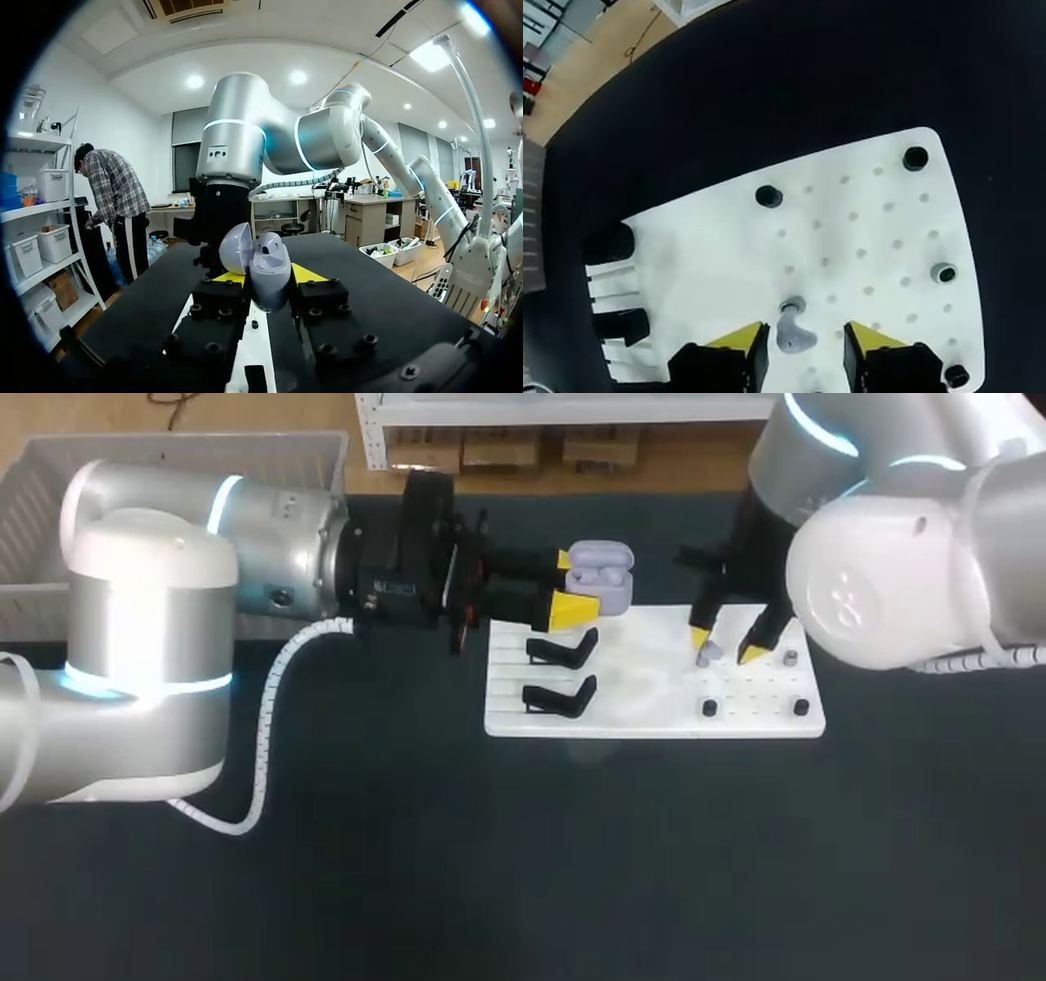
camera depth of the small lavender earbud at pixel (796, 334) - 0.103 metres
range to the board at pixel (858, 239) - 0.133 metres
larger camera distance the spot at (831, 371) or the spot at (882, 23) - The spot at (882, 23)
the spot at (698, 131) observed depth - 0.187 metres
